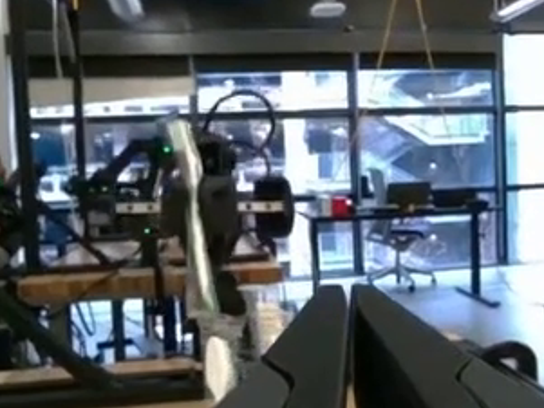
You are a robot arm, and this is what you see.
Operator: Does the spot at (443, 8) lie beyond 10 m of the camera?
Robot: no
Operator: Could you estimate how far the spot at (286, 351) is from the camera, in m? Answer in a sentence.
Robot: It's 0.08 m away.
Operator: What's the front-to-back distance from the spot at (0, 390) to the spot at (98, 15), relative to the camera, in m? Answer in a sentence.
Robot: Depth difference is 3.79 m.
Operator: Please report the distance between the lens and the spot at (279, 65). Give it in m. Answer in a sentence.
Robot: The camera is 4.69 m from the spot at (279, 65).
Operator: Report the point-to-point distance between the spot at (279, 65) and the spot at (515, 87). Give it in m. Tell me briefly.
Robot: Close to 1.97 m.
